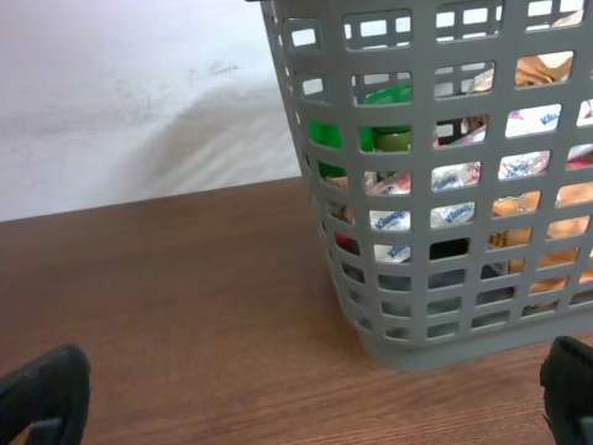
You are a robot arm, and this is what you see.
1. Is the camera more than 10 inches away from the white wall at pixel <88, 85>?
yep
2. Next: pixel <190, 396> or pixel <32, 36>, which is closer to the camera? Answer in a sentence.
Measured from the camera, the closer of pixel <190, 396> and pixel <32, 36> is pixel <190, 396>.
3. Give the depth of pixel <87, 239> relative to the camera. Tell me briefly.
The distance between the lens and pixel <87, 239> is 21.8 inches.
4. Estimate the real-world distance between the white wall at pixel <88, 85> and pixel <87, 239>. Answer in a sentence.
The actual distance between the white wall at pixel <88, 85> and pixel <87, 239> is close to 7.9 inches.
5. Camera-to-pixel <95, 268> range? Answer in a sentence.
As far as I can tell, pixel <95, 268> is 19.1 inches from the camera.
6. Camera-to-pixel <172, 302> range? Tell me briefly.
From the lens, pixel <172, 302> is about 16.0 inches away.
